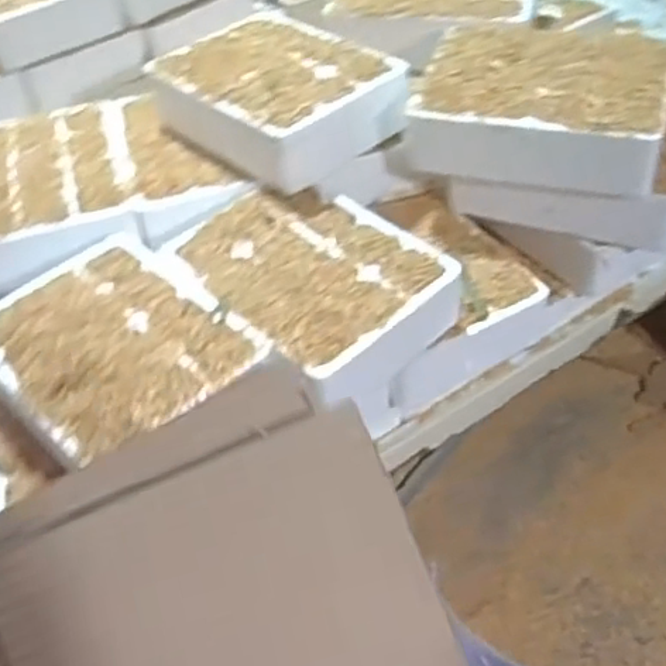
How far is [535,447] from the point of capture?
5.757 feet

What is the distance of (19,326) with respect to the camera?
0.738 metres

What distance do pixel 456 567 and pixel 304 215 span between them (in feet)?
3.245

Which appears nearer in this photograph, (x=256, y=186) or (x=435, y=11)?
(x=256, y=186)

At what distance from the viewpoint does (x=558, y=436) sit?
70.10 inches

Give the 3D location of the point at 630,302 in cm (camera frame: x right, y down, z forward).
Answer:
(35.7, -3.6, 99.5)

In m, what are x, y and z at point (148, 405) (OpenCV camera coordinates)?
(-0.148, 0.058, 0.659)

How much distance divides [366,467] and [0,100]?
0.931m

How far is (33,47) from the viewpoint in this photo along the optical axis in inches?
42.91

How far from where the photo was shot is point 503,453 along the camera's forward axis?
1.699 meters

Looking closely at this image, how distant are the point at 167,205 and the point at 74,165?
13.1 centimetres

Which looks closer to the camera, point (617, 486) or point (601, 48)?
point (601, 48)

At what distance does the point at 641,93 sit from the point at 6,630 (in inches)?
28.69

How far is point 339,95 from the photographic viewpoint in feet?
2.718

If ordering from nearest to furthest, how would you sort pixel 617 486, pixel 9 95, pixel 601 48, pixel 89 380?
pixel 89 380
pixel 601 48
pixel 9 95
pixel 617 486

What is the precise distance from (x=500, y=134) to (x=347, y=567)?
1.808 ft

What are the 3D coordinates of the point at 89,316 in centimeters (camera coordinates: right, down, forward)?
(-21.9, -1.5, 73.7)

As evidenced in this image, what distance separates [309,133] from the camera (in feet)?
2.633

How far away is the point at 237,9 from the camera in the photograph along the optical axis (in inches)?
48.67

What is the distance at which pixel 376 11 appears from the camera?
0.952 m

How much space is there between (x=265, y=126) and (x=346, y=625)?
1.792ft

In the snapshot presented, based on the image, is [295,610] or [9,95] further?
[9,95]

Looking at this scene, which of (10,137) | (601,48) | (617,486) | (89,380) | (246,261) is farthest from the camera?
(617,486)
